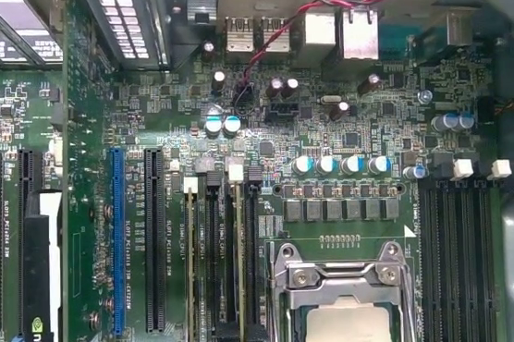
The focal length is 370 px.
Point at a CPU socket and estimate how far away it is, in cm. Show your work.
Pixel: (343, 329)
Endpoints: (270, 319), (414, 316)
Size in the image = sqrt((414 - 270)^2 + (319 - 316)^2) = 144 px
Actual size ≈ 7.6 cm
Distance = focal length * actual size / size in the image = 370 * 7.6 / 144 = 19.5 cm
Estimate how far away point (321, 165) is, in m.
0.185
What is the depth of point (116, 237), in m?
0.179
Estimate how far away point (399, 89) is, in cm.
19.7
